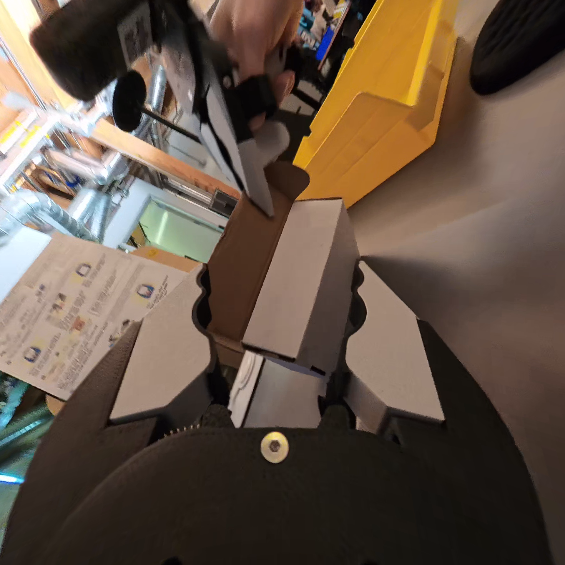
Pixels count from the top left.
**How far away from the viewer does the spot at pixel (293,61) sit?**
22 cm

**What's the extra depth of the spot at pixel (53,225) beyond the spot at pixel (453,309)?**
236 cm

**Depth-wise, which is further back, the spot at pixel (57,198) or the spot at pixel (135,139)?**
The spot at pixel (57,198)

